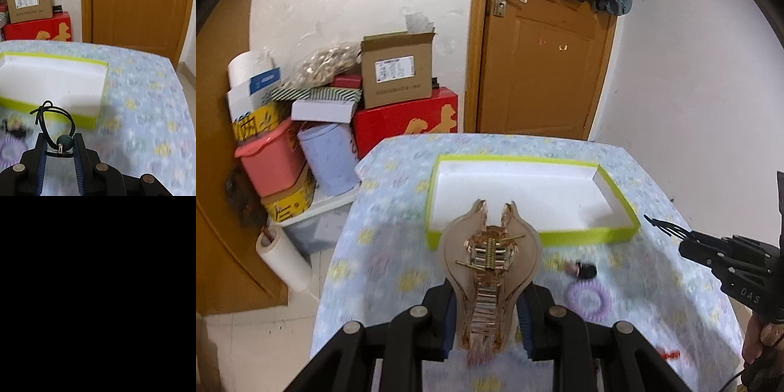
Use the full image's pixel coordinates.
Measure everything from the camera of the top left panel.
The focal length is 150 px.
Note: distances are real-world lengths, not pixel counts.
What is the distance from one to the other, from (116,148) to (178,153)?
11.0cm

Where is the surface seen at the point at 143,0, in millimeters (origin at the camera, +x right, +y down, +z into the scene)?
(355, -655, 880)

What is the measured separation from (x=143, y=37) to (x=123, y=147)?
1064 millimetres

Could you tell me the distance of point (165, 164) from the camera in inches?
8.05

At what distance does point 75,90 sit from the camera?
298 millimetres

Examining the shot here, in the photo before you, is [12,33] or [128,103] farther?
[12,33]

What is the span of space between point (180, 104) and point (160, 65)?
14.6 cm

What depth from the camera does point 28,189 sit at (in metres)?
0.056

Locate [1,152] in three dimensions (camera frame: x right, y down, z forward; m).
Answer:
(-0.138, 0.083, 0.185)

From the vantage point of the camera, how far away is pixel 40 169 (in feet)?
0.232

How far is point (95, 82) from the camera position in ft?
1.052

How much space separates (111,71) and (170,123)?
177 millimetres

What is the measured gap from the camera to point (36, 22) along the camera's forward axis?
73.0cm

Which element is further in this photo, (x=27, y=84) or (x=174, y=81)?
(x=174, y=81)

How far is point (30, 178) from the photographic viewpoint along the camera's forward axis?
6.2 cm

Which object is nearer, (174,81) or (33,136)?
(33,136)

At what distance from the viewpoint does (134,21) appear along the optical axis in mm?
985
